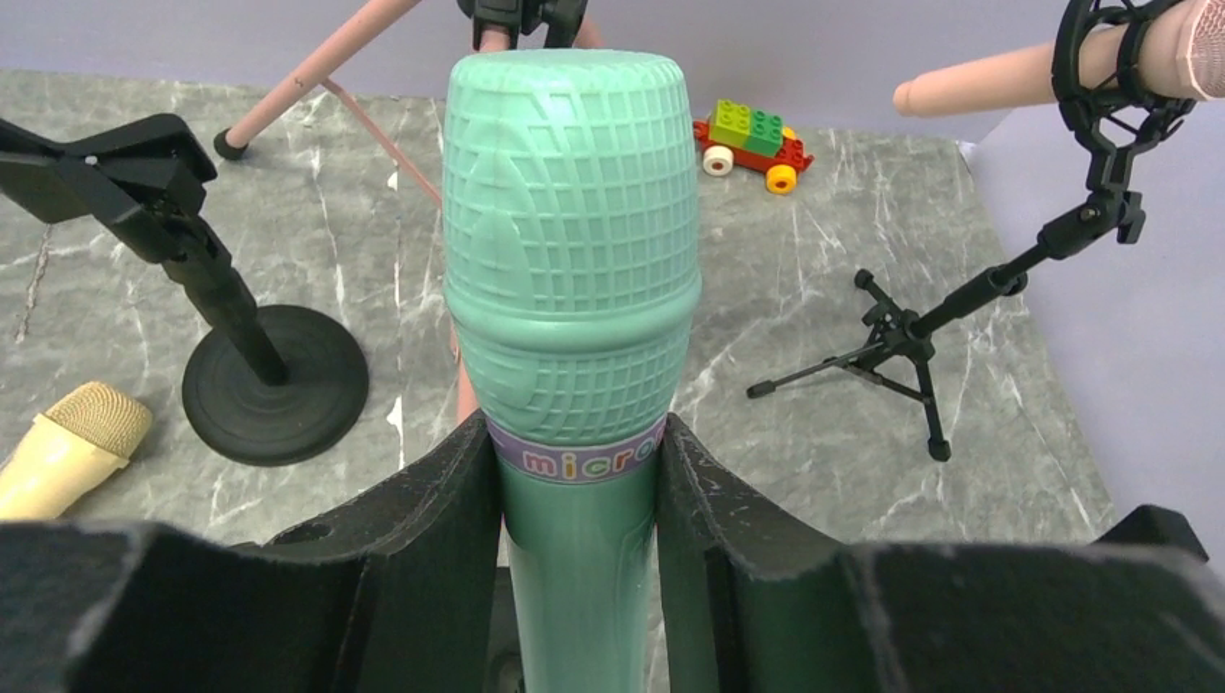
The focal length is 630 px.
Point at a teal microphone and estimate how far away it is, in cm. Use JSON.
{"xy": [572, 289], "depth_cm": 9.3}
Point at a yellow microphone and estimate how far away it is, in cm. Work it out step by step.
Location: (83, 439)
Opposite edges: (37, 414), (93, 488)
Size in the image = √((93 − 37)² + (488 − 414)²) = 93 px
Physical size ≈ 4.8 cm
Depth = focal length × physical size / size in the image = 630 × 4.8 / 93 = 32.5 cm
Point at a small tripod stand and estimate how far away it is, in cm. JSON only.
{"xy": [273, 376], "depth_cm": 38.4}
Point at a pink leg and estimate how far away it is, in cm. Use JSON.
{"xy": [330, 64], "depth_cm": 33.2}
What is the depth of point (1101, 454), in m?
0.58
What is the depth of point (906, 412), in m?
0.53
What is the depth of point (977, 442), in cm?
53.9
